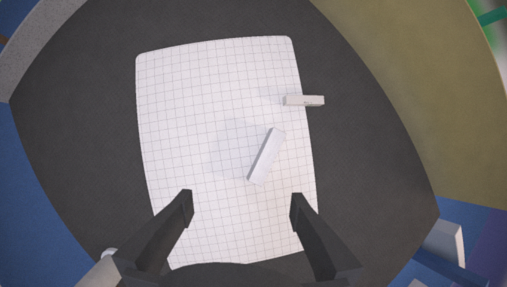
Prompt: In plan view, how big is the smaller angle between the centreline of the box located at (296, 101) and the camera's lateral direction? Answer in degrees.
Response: 3

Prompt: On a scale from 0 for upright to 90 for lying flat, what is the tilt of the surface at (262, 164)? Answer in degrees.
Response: 90

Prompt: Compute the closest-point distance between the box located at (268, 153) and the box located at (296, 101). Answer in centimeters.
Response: 6.3

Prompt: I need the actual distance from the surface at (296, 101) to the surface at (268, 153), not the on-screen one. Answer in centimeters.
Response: 13.7

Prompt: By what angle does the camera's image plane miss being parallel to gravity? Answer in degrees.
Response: 82

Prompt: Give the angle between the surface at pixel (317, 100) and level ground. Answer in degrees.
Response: 0

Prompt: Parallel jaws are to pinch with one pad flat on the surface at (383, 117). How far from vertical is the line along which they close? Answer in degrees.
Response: 0

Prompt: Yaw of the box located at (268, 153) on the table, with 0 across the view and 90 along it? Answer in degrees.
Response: 64

